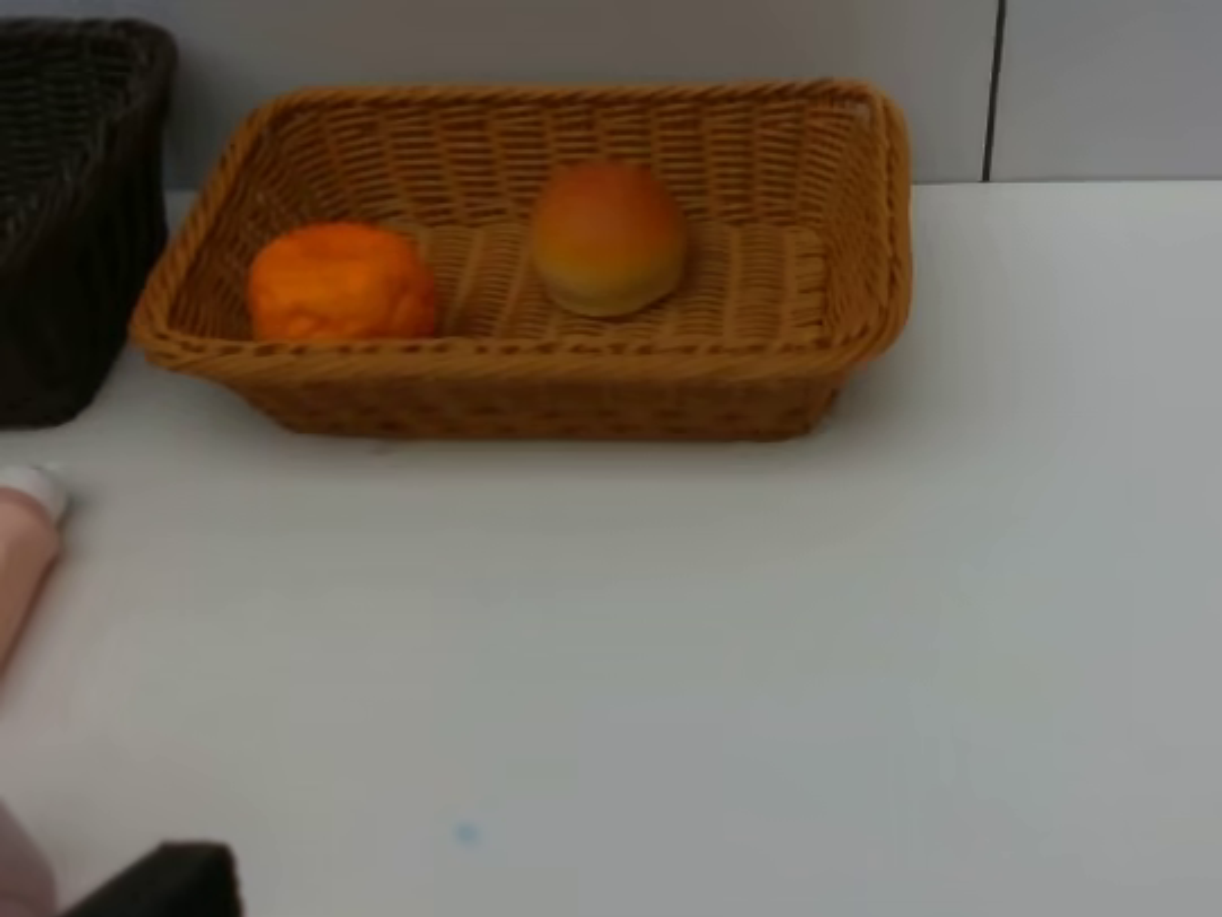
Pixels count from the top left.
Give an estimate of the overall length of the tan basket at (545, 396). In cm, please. 29 cm
